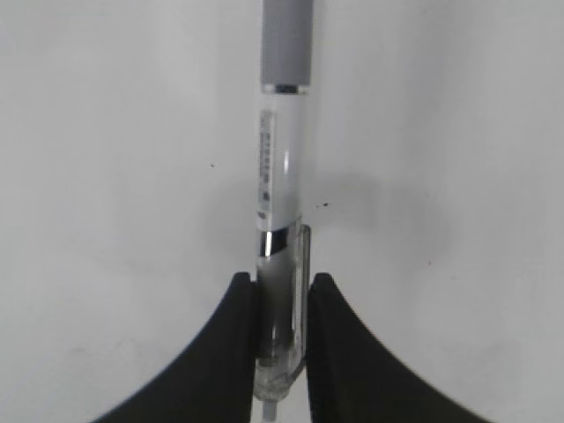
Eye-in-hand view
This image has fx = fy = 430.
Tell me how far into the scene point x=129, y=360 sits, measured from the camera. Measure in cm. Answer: 17.4 centimeters
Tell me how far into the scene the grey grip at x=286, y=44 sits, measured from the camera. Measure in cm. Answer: 8.7 centimeters
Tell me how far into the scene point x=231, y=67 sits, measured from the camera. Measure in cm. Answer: 13.8 centimeters
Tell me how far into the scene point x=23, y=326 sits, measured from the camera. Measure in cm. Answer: 17.2 centimeters
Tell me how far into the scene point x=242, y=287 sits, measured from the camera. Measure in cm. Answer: 10.6 centimeters
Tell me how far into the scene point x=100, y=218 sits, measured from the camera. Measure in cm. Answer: 15.6 centimeters
